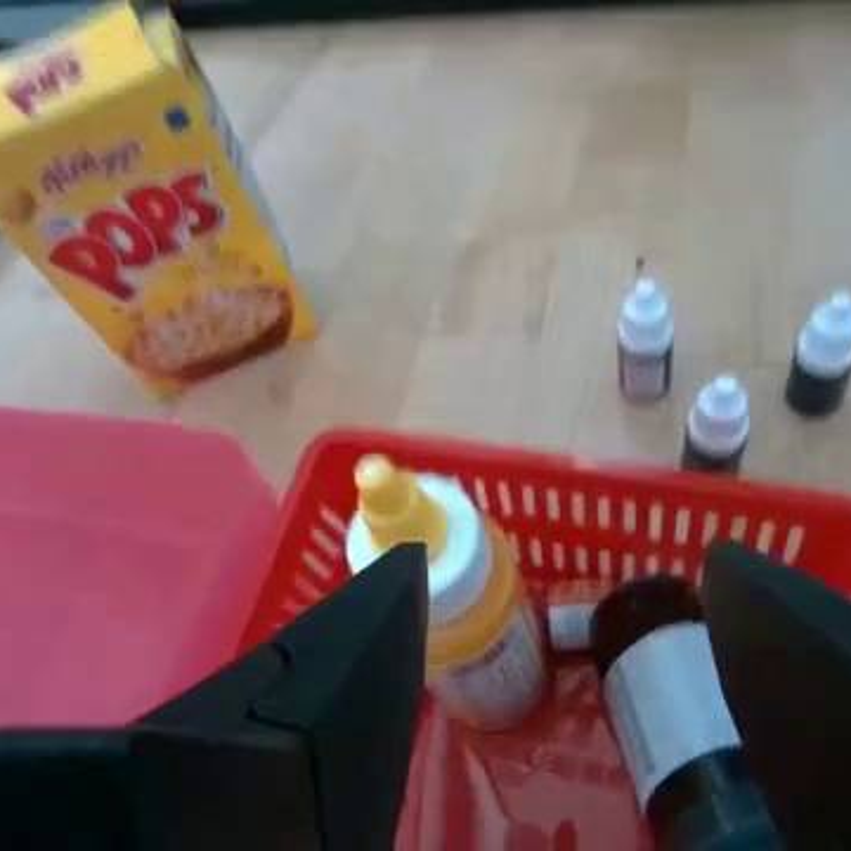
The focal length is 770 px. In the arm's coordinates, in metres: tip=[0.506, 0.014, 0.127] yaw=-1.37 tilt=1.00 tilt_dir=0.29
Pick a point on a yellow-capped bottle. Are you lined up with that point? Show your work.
Yellow-capped bottle: pixel (488, 658)
Spot straight below the gripper: (596, 771)
Gap right in the picture ≈ -0.020 m
Gap up in the picture ≈ 0.011 m
Picture right, in the arm's axes = (cos(yaw), sin(yaw)) = (cos(-1.37), sin(-1.37)) = (0.199, -0.980)
Picture up, in the arm's axes = (-sin(yaw), cos(yaw)) = (0.980, 0.199)
Move = gap right * picture right + gap up * picture up = -0.020 * (0.199, -0.980) + 0.011 * (0.980, 0.199) = (0.007, 0.022) m
Target = tip + move = (0.506, 0.014) + (0.007, 0.022) = (0.513, 0.036) m
Distance to move = sqrt(0.007^2 + 0.022^2) = 0.023 m
Lined up (within 0.02 m)? 0.023 >= 0.02, so no
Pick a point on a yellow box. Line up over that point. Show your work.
Yellow box: pixel (93, 154)
Spot straight below the gripper: (596, 771)
Gap right in the picture ≈ -0.131 m
Gap up in the picture ≈ 0.152 m
Picture right, in the arm's axes = (cos(yaw), sin(yaw)) = (cos(-1.37), sin(-1.37)) = (0.199, -0.980)
Picture up, in the arm's axes = (-sin(yaw), cos(yaw)) = (0.980, 0.199)
Move = gap right * picture right + gap up * picture up = -0.131 * (0.199, -0.980) + 0.152 * (0.980, 0.199) = (0.123, 0.159) m
Target = tip + move = (0.506, 0.014) + (0.123, 0.159) = (0.629, 0.173) m
Distance to move = sqrt(0.123^2 + 0.159^2) = 0.201 m
Lined up to begin with (within 0.02 m)? 0.201 >= 0.02, so no
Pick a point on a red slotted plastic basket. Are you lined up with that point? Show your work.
Red slotted plastic basket: pixel (523, 788)
Spot straight below the gripper: (596, 771)
Gap right in the picture ≈ -0.019 m
Gap up in the picture ≈ -0.003 m
Picture right, in the arm's axes = (cos(yaw), sin(yaw)) = (cos(-1.37), sin(-1.37)) = (0.199, -0.980)
Picture up, in the arm's axes = (-sin(yaw), cos(yaw)) = (0.980, 0.199)
Move = gap right * picture right + gap up * picture up = -0.019 * (0.199, -0.980) + (-0.003) * (0.980, 0.199) = (-0.007, 0.018) m
Target = tip + move = (0.506, 0.014) + (-0.007, 0.018) = (0.499, 0.032) m
Distance to move = sqrt((-0.007)^2 + 0.018^2) = 0.019 m
Lined up (within 0.02 m)? 0.019 < 0.02, so yes
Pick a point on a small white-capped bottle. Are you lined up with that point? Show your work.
Small white-capped bottle: pixel (828, 343)
Spot straight below the gripper: (596, 771)
Gap right in the picture ≈ 0.080 m
Gap up in the picture ≈ 0.107 m
Picture right, in the arm's axes = (cos(yaw), sin(yaw)) = (cos(-1.37), sin(-1.37)) = (0.199, -0.980)
Picture up, in the arm's axes = (-sin(yaw), cos(yaw)) = (0.980, 0.199)
Move = gap right * picture right + gap up * picture up = 0.080 * (0.199, -0.980) + 0.107 * (0.980, 0.199) = (0.121, -0.057) m
Target = tip + move = (0.506, 0.014) + (0.121, -0.057) = (0.627, -0.043) m
Distance to move = sqrt(0.121^2 + (-0.057)^2) = 0.134 m
Lined up (within 0.02 m)? 0.134 >= 0.02, so no
